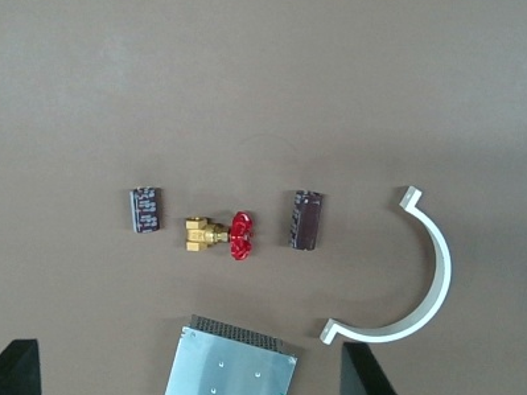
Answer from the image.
Aiming the tool tip at the grey metal box at pixel (231, 371) without moving forward requires 20 mm right and 188 mm down.
The forward distance from the fingertips along the approach axis to the grey metal box at pixel (231, 371) is 383 mm.
